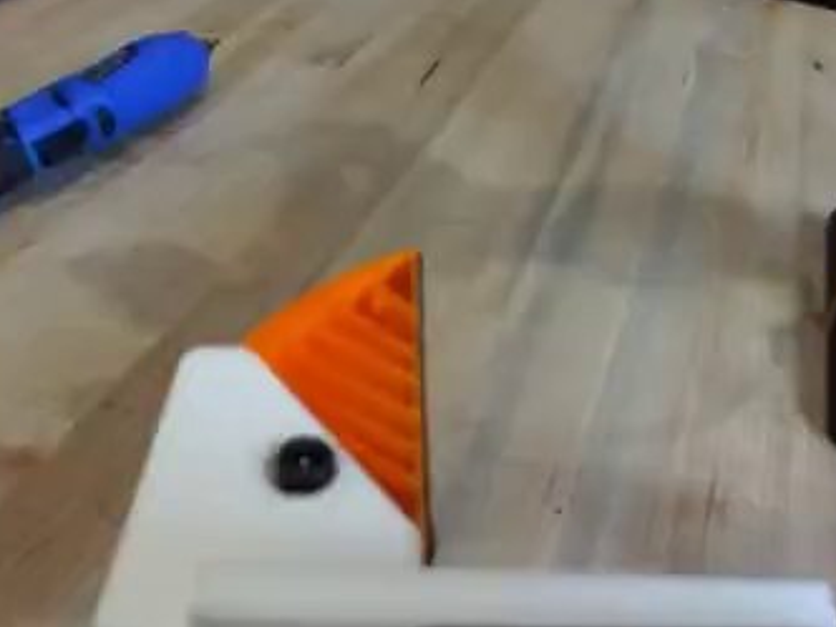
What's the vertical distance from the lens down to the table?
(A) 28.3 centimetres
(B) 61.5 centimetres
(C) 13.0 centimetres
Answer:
(A)
